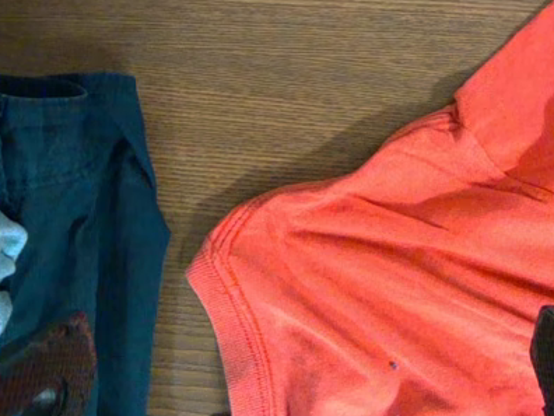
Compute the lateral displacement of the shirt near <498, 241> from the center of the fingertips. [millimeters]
97 right

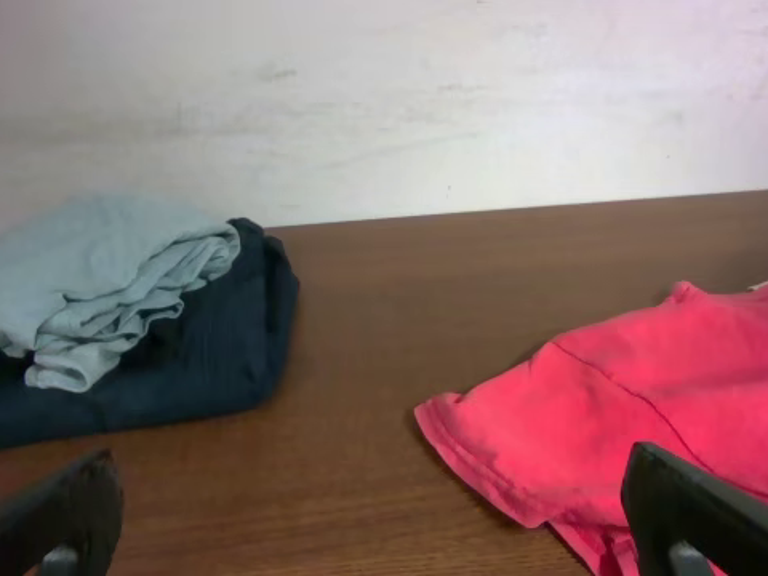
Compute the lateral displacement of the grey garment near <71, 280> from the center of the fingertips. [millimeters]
198 left

